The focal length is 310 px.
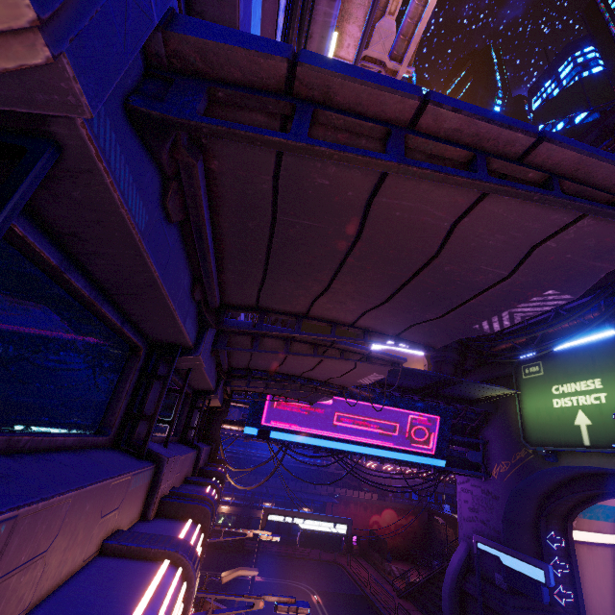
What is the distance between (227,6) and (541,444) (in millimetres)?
23835

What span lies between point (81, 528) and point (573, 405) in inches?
877

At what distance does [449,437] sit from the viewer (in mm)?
21672

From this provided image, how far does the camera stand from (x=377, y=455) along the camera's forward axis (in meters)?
20.8

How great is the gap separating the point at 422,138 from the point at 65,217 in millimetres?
2403

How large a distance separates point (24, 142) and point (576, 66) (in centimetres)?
10985

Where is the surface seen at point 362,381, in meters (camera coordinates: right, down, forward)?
(1.63, 2.19, 9.05)

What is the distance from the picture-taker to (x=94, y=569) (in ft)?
8.34

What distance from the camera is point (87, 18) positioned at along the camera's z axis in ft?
3.04

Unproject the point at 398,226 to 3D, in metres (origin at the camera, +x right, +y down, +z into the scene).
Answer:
(0.89, -0.80, 3.02)

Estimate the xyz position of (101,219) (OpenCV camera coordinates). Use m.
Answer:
(-1.34, -0.57, 2.01)

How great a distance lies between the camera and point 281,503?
126 feet

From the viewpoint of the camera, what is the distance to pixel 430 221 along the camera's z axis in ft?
9.51

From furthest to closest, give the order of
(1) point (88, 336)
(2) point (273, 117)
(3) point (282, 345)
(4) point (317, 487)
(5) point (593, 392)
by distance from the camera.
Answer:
(4) point (317, 487), (5) point (593, 392), (3) point (282, 345), (1) point (88, 336), (2) point (273, 117)

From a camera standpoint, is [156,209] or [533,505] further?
[533,505]

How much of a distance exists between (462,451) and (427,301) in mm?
24078

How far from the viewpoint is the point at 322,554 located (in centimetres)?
3519

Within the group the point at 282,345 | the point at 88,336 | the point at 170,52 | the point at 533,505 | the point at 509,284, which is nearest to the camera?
the point at 170,52

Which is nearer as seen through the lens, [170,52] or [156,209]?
[170,52]

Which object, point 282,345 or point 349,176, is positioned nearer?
point 349,176

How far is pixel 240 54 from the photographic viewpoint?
1.77 meters

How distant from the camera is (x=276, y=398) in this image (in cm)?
2012

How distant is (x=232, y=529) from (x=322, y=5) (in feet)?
45.6
